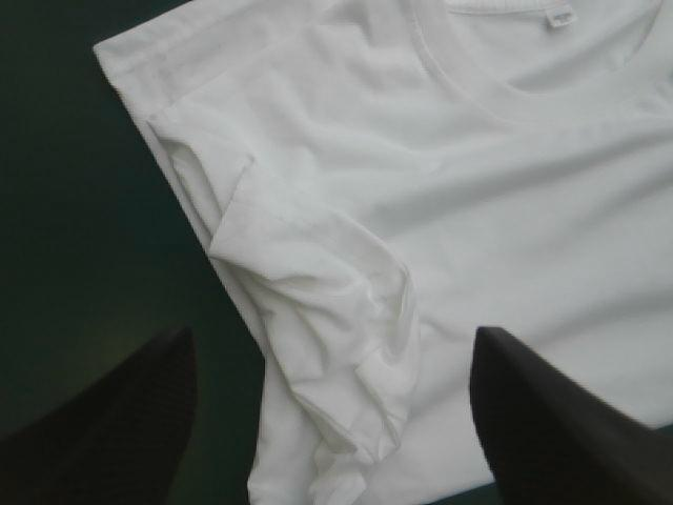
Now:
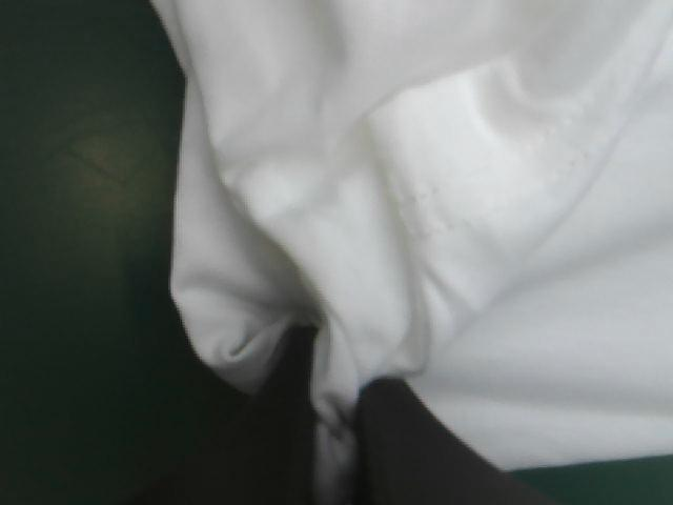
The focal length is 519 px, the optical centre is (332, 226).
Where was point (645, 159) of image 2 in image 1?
[429, 364]
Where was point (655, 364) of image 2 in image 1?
[459, 443]
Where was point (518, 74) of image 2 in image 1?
[379, 343]
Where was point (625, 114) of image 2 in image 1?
[416, 351]
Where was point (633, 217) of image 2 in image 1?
[432, 385]
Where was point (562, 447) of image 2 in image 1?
[433, 487]
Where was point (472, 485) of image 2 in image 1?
on the gripper
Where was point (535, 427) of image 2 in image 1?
[420, 478]
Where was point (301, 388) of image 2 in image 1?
on the gripper
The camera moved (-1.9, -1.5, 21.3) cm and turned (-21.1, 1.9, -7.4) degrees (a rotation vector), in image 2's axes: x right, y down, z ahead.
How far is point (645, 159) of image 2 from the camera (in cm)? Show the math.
Same point in image 1: (429, 364)
Lens distortion: small
With the camera's turn undone = (429, 364) rotated by (21.1, -1.9, 7.4) degrees = (403, 180)
Parallax in x = 403 - 645 = -242 px
Pixels from centre = 403 - 332 = 71 px
Depth = (focal length * move right - pixels from centre * move ahead) / parallax = (519 * (-1.9) - 71 * 21.3) / (-242) = (-986.1 - 1512.3) / (-242) = -2498.4 / (-242) = 10.3 cm
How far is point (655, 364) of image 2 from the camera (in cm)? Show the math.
Same point in image 1: (459, 443)
Lens distortion: small
With the camera's turn undone = (459, 443) rotated by (21.1, -1.9, 7.4) degrees = (417, 252)
Parallax in x = 417 - 655 = -238 px
Pixels from centre = 417 - 332 = 85 px
Depth = (focal length * move right - pixels from centre * move ahead) / parallax = (519 * (-1.9) - 85 * 21.3) / (-238) = (-986.1 - 1810.5) / (-238) = -2796.6 / (-238) = 11.8 cm
